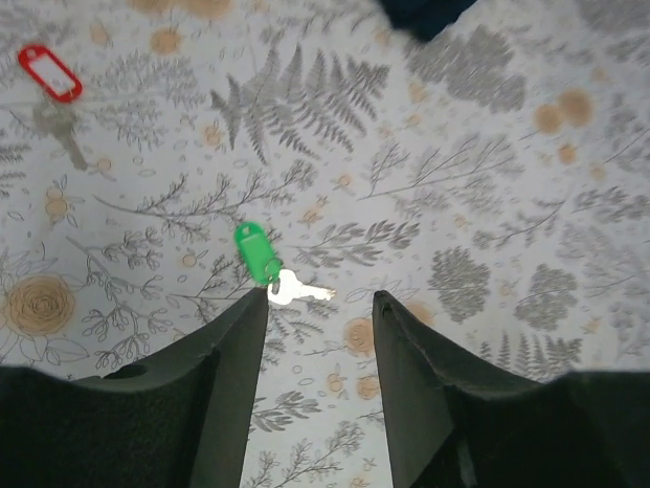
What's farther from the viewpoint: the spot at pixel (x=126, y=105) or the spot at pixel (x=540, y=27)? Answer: spot at pixel (x=540, y=27)
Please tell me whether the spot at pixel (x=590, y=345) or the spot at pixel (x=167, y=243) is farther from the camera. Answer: spot at pixel (x=590, y=345)
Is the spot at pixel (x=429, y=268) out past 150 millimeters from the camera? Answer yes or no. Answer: yes
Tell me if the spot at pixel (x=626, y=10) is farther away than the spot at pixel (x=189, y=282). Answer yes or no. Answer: yes
